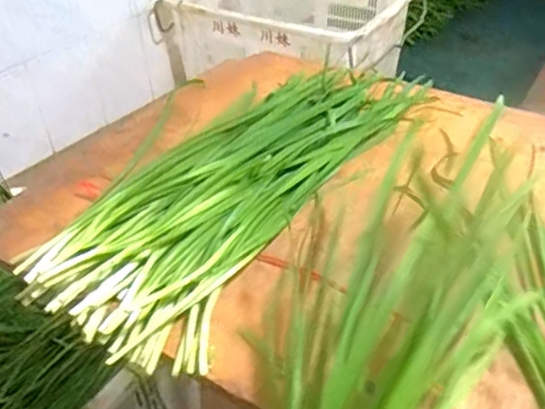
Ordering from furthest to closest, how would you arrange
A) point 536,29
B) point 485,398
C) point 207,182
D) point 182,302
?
point 536,29 > point 207,182 > point 182,302 > point 485,398

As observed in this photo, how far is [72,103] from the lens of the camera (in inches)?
68.56

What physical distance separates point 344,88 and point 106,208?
292mm

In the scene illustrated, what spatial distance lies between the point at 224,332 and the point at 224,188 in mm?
132

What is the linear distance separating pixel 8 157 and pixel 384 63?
1157mm

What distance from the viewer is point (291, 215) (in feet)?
1.615

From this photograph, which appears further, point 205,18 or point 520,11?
point 520,11

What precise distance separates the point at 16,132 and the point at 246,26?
2.407ft

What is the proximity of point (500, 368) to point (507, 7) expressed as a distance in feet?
8.314

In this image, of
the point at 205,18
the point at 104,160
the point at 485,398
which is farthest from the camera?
the point at 205,18

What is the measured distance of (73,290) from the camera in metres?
0.431

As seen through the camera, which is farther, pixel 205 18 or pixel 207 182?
pixel 205 18

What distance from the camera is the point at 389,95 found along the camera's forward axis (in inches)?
25.08

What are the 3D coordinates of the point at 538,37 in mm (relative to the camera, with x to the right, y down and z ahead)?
(1071, -672, 2302)

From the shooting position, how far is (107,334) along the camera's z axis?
41.0cm

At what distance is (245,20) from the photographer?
1620 millimetres

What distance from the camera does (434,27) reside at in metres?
2.217

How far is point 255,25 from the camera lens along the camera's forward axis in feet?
5.283

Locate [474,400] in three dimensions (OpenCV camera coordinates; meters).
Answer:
(0.128, 0.124, 0.362)

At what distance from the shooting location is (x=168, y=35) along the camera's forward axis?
1840mm

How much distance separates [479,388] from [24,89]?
60.79 inches

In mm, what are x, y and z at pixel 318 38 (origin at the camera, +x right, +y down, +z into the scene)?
(124, -443, 1514)

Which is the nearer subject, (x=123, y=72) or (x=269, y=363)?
(x=269, y=363)
